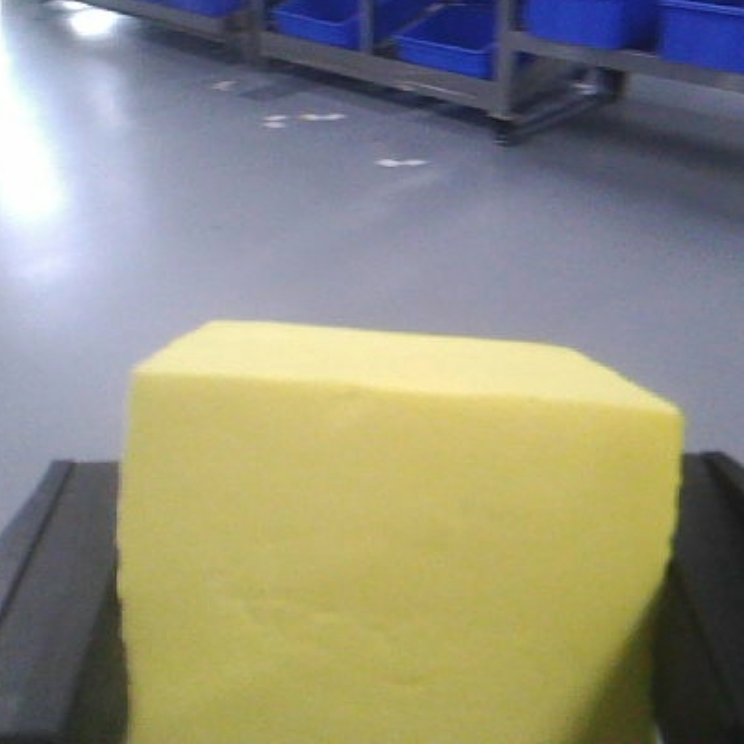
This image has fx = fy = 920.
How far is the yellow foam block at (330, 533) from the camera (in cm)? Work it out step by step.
Real size ≈ 5.5 cm
Edge pixels: (117, 533), (674, 533)
Size in the image = 674 − 117 = 557 px
Distance = focal length × real size / size in the image = 920 × 5.5 / 557 = 9.1 cm
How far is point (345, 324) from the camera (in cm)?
199.2
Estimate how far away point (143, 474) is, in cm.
9.0
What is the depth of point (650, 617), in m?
0.09
